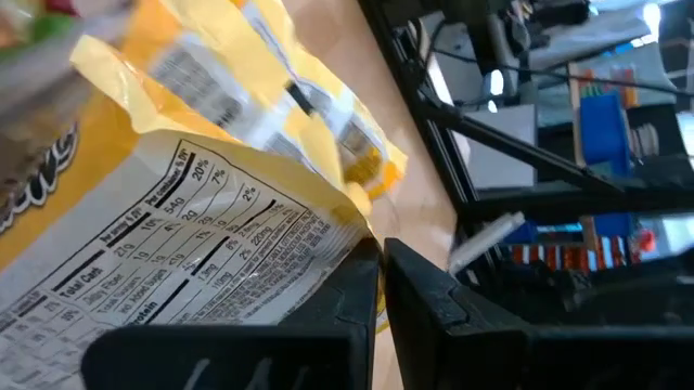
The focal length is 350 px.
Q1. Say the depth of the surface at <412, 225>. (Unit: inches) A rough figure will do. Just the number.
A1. 19

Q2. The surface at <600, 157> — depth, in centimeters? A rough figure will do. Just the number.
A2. 205

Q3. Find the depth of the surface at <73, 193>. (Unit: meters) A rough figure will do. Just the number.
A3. 0.08

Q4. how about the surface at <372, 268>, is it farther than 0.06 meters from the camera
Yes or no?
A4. yes

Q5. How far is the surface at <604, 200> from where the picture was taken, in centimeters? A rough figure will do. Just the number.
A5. 50

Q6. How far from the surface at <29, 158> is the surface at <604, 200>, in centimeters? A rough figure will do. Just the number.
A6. 61

